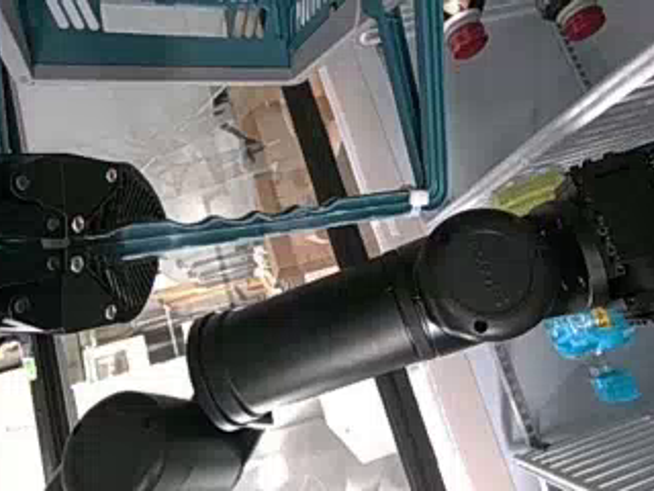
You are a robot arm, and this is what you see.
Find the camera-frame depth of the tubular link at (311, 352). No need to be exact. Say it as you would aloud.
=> Twenty-six centimetres
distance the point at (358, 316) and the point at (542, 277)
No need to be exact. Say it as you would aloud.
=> Ten centimetres
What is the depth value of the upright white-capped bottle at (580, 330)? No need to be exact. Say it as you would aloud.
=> Upright white-capped bottle not found
